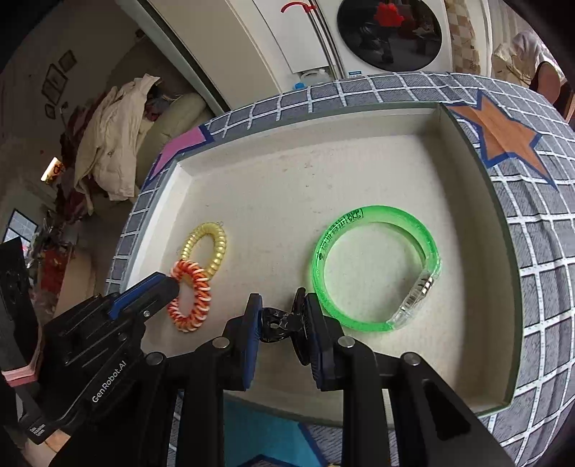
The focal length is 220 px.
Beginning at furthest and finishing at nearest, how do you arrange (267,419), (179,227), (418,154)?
(179,227) > (418,154) > (267,419)

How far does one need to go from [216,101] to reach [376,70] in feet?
2.58

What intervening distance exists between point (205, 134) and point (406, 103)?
0.29 meters

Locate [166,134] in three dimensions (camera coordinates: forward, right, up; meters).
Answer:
(0.665, -0.428, 0.410)

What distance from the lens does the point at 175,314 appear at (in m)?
0.16

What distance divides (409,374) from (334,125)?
0.603 feet

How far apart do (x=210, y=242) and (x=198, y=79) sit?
94.3 centimetres

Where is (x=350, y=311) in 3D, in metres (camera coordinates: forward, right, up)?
(0.119, 0.040, -0.038)

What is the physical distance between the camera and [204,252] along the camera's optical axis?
0.608 ft

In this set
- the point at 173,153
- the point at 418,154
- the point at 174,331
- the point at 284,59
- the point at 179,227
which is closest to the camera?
the point at 418,154

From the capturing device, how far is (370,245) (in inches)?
5.14

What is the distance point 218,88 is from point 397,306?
1027 millimetres

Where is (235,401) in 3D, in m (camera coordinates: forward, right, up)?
(0.092, -0.024, -0.081)

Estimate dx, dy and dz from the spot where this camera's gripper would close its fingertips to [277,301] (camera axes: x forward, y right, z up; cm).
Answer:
(1.0, -0.4, 0.0)

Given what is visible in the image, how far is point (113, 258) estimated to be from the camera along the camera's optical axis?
0.903ft

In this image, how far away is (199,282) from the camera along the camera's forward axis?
15.7 cm

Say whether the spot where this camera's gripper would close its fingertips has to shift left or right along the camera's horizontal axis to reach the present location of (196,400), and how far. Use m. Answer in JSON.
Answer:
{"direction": "left", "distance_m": 0.025}

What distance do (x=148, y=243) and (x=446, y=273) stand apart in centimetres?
25.6

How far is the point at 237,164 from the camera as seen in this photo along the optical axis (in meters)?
0.22

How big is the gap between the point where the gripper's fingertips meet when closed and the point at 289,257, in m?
0.04

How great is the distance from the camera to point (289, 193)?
17.5 cm

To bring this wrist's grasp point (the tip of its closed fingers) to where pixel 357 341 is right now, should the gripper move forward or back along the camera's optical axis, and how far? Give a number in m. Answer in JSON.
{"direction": "back", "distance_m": 0.054}

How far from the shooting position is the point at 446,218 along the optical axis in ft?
0.38

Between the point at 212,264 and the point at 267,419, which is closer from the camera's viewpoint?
the point at 267,419

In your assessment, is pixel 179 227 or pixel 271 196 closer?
pixel 271 196

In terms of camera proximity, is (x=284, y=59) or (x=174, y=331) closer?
(x=174, y=331)

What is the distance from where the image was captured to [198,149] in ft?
0.74
